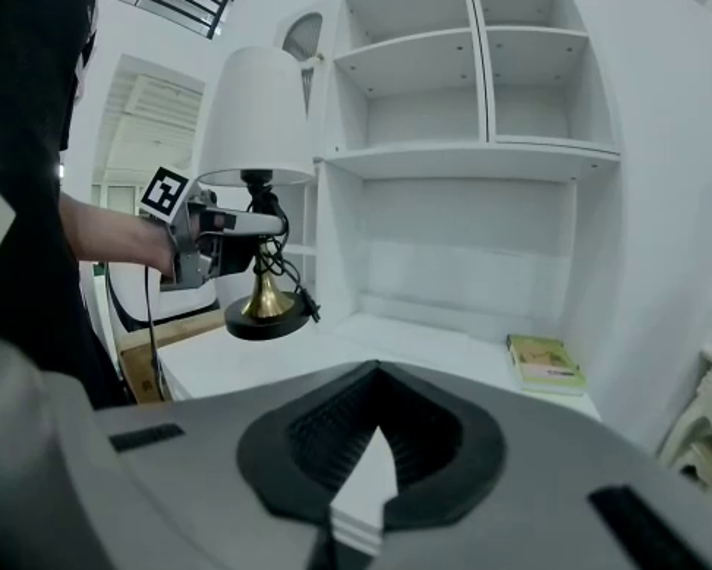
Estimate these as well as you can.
Operator: Point to a lamp, then give the depth in m. Not visible? Then just say "none".
Robot: column 258, row 116, 0.208 meters
Operator: How far does point column 262, row 356 lie from the point of view of this shot, in m?
Robot: 0.561 meters
Operator: Point column 577, row 210: less than 1 meter from camera? Write 1 for yes and 0 for no.
Robot: 1
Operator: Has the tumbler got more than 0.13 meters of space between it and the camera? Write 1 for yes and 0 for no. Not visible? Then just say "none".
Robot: none
